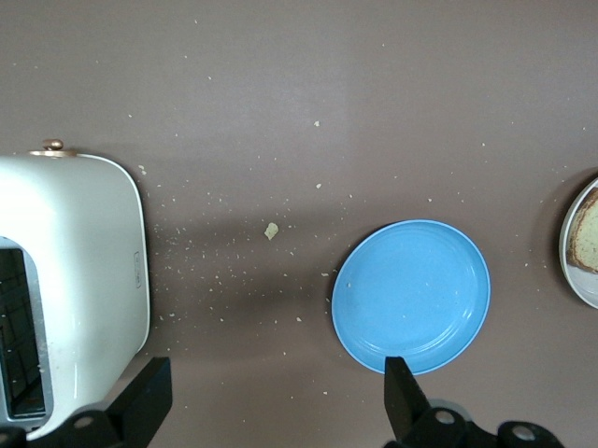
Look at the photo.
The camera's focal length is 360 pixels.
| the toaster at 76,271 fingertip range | 17.9 centimeters |
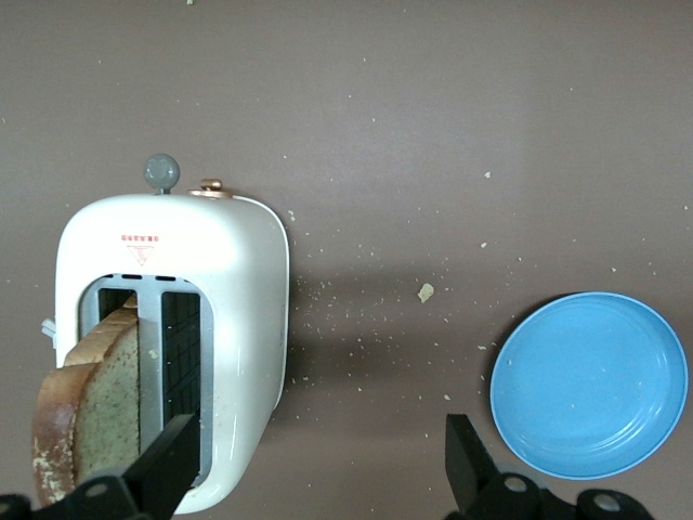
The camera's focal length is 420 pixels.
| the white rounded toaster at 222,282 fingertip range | 13.3 centimeters |
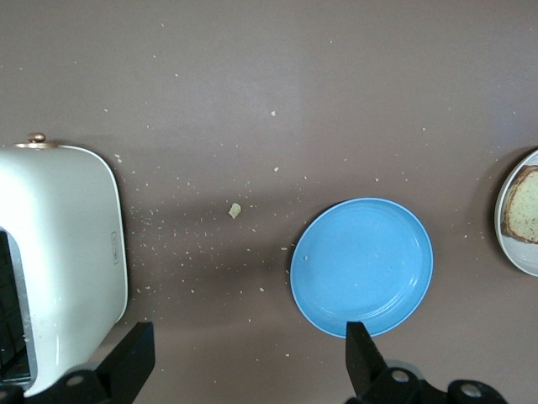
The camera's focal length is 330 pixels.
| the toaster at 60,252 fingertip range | 19.2 centimeters |
